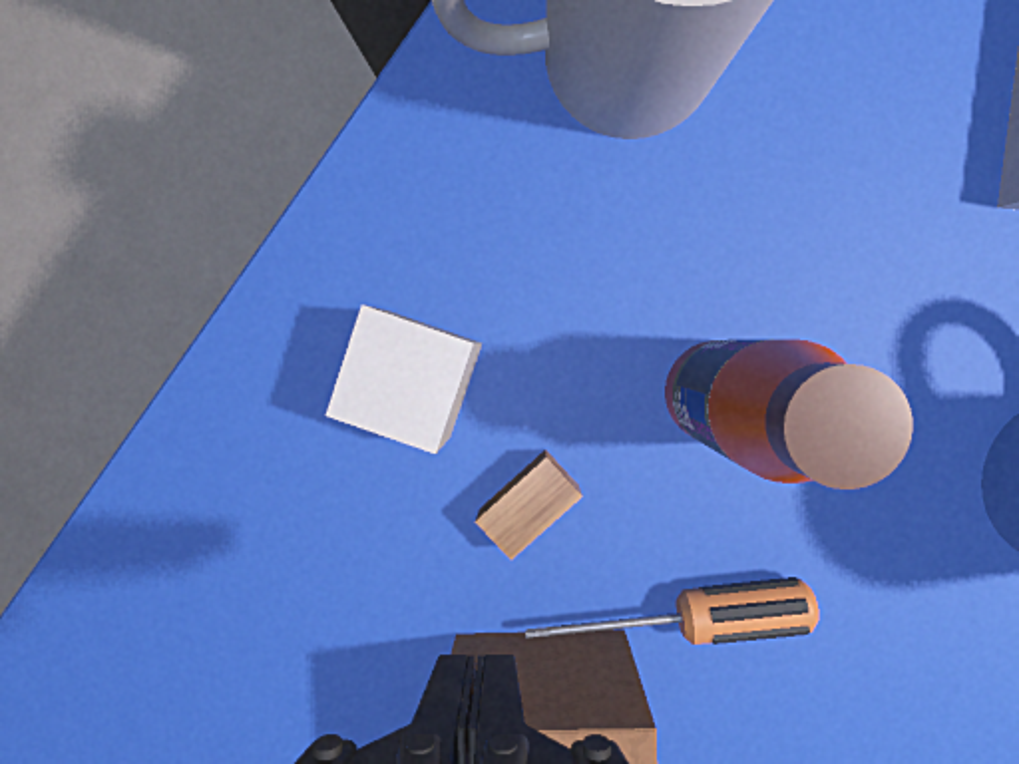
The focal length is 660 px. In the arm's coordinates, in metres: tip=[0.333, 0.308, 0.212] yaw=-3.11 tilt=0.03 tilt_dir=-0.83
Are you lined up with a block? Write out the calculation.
Block: pixel (528, 504)
Spot straight below the gripper: (501, 531)
Error right in the image ≈ 0.010 m
Error up in the image ≈ 0.011 m
Image right, in the arm's axes = (cos(yaw), sin(yaw)) = (cos(-3.11), sin(-3.11)) = (-1.000, -0.032)
Image up, in the arm's axes = (-sin(yaw), cos(yaw)) = (0.032, -1.000)
Move = error right × image right + error up × image up = 0.010 × (-1.000, -0.032) + 0.011 × (0.032, -1.000) = (-0.010, -0.011) m
Goal = tip + move = (0.333, 0.308) + (-0.010, -0.011) = (0.323, 0.297) m
Distance to move = √((-0.010)² + (-0.011)²) = 0.015 m
Lined up (within 0.02 m)? 0.015 < 0.02, so yes
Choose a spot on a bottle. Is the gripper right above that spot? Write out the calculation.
Bottle: pixel (791, 410)
Spot straight below the gripper: (501, 531)
Error right in the image ≈ 0.074 m
Error up in the image ≈ 0.057 m
Image right, in the arm's axes = (cos(yaw), sin(yaw)) = (cos(-3.11), sin(-3.11)) = (-1.000, -0.032)
Image up, in the arm's axes = (-sin(yaw), cos(yaw)) = (0.032, -1.000)
Move = error right × image right + error up × image up = 0.074 × (-1.000, -0.032) + 0.057 × (0.032, -1.000) = (-0.072, -0.059) m
Goal = tip + move = (0.333, 0.308) + (-0.072, -0.059) = (0.261, 0.249) m
Distance to move = √((-0.072)² + (-0.059)²) = 0.093 m
Lined up (within 0.02 m)? 0.093 ≥ 0.02, so no
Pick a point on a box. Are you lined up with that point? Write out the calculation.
Box: pixel (576, 687)
Spot straight below the gripper: (501, 531)
Error right in the image ≈ 0.028 m
Error up in the image ≈ -0.048 m
Image right, in the arm's axes = (cos(yaw), sin(yaw)) = (cos(-3.11), sin(-3.11)) = (-1.000, -0.032)
Image up, in the arm's axes = (-sin(yaw), cos(yaw)) = (0.032, -1.000)
Move = error right × image right + error up × image up = 0.028 × (-1.000, -0.032) + (-0.048) × (0.032, -1.000) = (-0.030, 0.047) m
Goal = tip + move = (0.333, 0.308) + (-0.030, 0.047) = (0.303, 0.355) m
Distance to move = √((-0.030)² + 0.047²) = 0.056 m
Lined up (within 0.02 m)? 0.056 ≥ 0.02, so no
